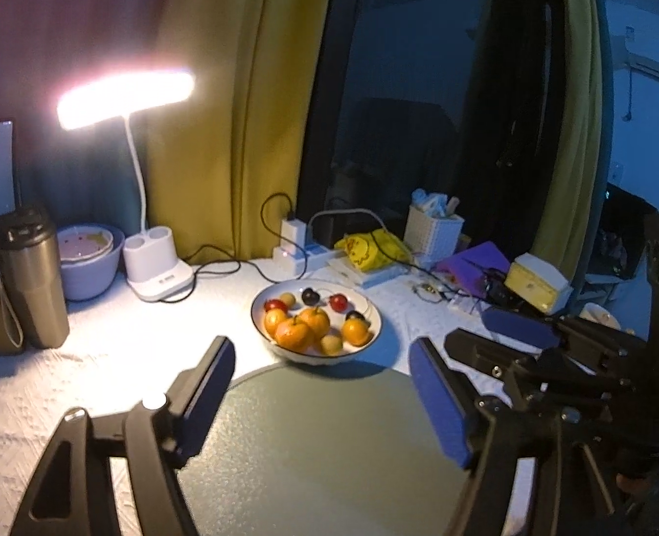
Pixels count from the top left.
Input: Which is at less depth: the point at (122, 313) or the point at (136, 400)?
Output: The point at (136, 400) is closest.
Input: camera to the point at (104, 241) distance pls
Output: I'd say 15 inches.
Input: How far into the scene is the point at (533, 89), counting from the camera?
Output: The camera is 31 inches from the point at (533, 89).
Input: From the camera's point of view, is the point at (544, 133) more than 10 inches away?
Output: yes
Input: What's farther from the viewpoint: the point at (170, 301) or the point at (281, 447)?
Output: the point at (170, 301)
